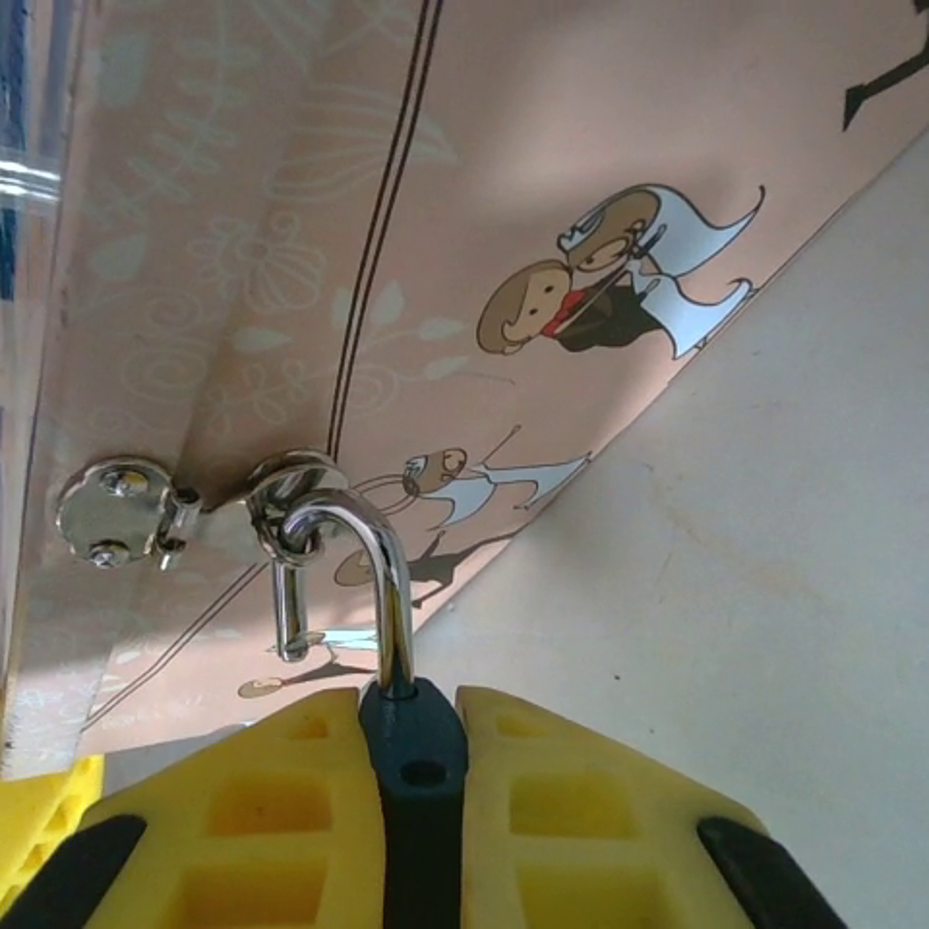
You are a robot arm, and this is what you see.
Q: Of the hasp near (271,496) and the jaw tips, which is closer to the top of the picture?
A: The hasp near (271,496) is closer to the top edge than the jaw tips.
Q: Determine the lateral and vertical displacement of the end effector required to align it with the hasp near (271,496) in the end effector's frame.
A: It's 1.9 cm to the left and 2.4 cm up in the gripper's frame.
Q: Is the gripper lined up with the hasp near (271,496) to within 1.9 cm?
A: no
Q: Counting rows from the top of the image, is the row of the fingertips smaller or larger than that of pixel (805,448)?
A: The row number is larger for the fingertips.
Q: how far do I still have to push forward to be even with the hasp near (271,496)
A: That'd be 1.7 cm.
